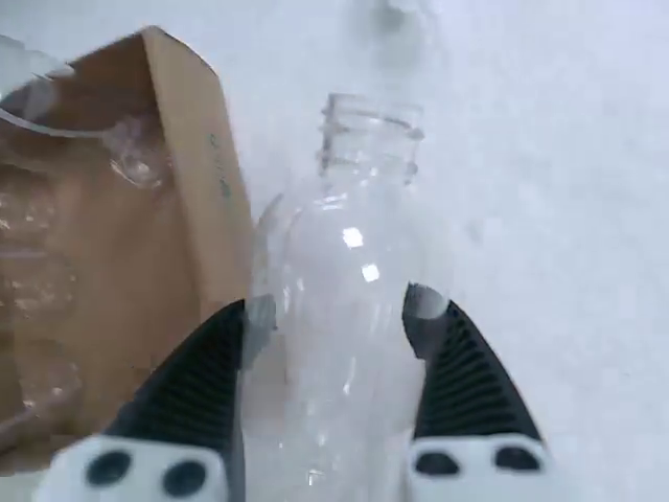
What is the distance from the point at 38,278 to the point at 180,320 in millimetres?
88

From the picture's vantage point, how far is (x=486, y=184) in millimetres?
199

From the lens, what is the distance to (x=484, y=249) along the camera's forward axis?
0.196m

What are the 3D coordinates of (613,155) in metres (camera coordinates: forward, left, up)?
(0.187, -0.106, 0.038)

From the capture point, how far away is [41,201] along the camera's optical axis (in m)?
0.256

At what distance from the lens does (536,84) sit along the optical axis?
198mm

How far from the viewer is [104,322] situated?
243mm

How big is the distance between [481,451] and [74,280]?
238 mm

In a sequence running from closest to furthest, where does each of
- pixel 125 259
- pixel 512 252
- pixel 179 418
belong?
pixel 179 418 → pixel 512 252 → pixel 125 259

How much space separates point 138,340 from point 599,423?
208mm

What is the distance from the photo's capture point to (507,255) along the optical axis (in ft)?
0.633

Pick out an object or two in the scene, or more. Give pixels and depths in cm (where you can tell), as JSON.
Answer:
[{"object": "clear bottle", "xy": [350, 283]}, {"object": "box wall", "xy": [189, 178], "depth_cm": 18.1}]

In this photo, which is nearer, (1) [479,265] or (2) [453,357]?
(2) [453,357]

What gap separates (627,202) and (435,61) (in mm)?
99

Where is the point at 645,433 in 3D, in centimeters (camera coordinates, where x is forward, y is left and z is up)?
(17.4, -11.1, -6.7)

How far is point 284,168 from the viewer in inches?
8.84

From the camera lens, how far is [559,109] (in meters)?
0.194
